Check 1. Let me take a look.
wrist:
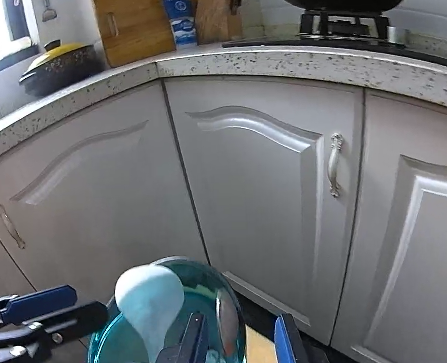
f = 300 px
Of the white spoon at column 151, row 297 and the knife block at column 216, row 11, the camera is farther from the knife block.
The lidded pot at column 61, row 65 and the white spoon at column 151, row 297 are 31 in apart.
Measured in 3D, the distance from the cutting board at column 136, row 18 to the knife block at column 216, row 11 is 10 in.
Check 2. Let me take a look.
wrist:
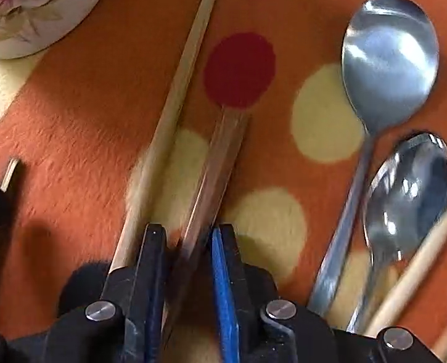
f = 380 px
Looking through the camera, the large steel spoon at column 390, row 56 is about 5 in away.
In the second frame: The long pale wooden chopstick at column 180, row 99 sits 6 in from the camera.
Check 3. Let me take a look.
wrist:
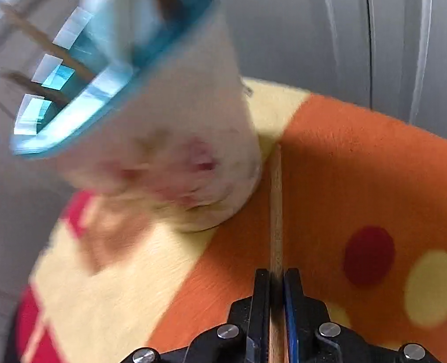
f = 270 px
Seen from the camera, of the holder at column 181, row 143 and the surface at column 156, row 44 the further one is the holder at column 181, row 143.
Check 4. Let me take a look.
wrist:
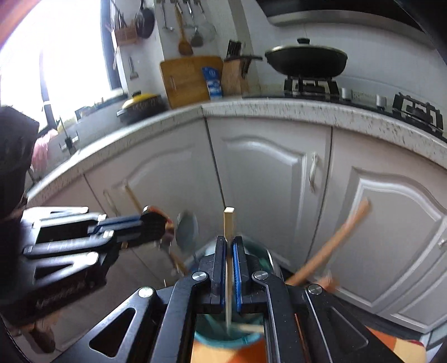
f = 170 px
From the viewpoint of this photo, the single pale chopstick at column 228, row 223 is 4 in away.
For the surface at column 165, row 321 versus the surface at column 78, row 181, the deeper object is the surface at column 78, row 181.
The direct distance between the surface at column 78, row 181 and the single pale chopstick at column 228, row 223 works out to 20 in.
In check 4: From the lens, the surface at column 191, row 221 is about 7 in away.
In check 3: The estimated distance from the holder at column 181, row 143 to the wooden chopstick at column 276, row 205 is 3 in.
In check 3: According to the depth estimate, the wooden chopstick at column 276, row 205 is 6 in from the camera.
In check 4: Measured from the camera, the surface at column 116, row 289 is 22 in away.
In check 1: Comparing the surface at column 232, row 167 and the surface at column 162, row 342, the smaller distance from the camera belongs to the surface at column 162, row 342.
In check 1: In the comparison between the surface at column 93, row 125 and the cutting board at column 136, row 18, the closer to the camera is the surface at column 93, row 125.
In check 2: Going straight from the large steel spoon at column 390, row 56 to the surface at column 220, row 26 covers 3 in.
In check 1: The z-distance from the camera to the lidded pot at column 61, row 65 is 29 in.
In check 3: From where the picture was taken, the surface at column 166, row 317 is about 6 in away.
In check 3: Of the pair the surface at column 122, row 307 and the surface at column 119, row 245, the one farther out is the surface at column 119, row 245.
